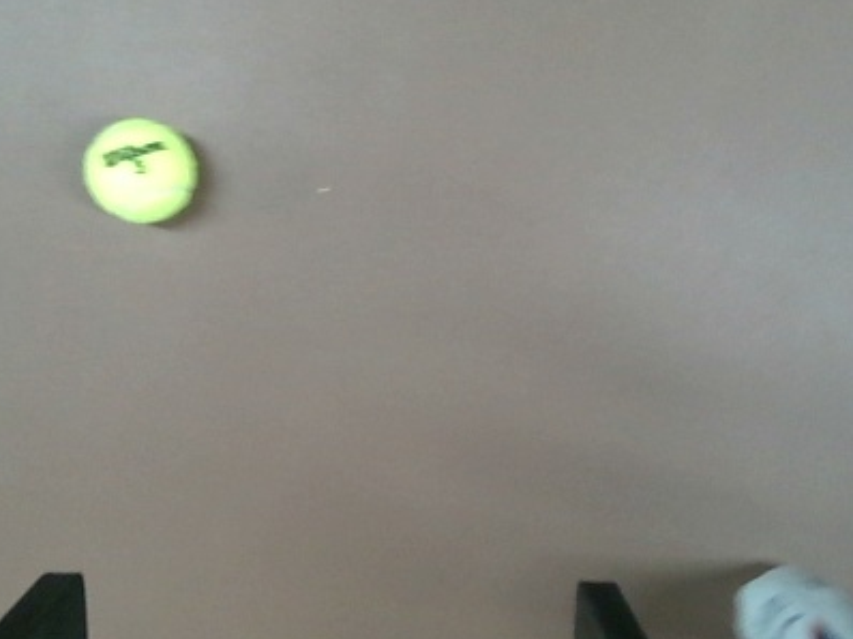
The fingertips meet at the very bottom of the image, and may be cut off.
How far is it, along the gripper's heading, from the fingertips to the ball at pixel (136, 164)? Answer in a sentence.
The approach depth from the fingertips to the ball at pixel (136, 164) is about 380 mm.
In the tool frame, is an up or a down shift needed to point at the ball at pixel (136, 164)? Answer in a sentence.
In the gripper's own frame, pointing straight at the ball at pixel (136, 164) requires the gripper to move up.
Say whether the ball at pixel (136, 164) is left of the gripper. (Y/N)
Y
